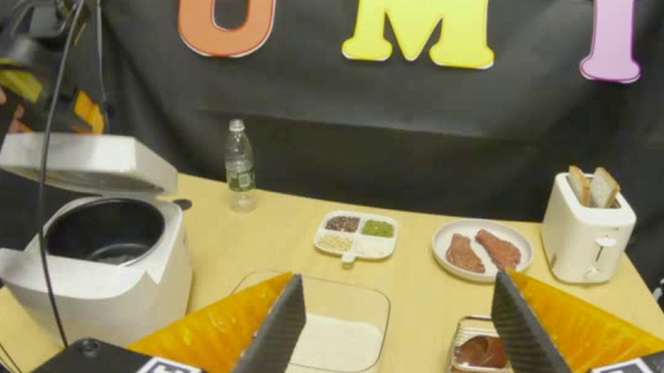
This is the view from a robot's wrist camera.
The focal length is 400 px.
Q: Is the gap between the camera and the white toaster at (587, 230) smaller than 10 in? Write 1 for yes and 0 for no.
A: 0
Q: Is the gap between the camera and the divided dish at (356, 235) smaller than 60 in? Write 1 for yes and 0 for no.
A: 1
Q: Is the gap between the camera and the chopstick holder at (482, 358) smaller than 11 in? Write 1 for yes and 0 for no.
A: 0
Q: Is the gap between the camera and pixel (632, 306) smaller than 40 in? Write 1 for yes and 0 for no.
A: 1
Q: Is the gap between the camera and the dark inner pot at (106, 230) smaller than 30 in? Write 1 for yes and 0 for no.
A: 1
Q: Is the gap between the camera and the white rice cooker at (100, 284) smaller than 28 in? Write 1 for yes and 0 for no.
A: 1
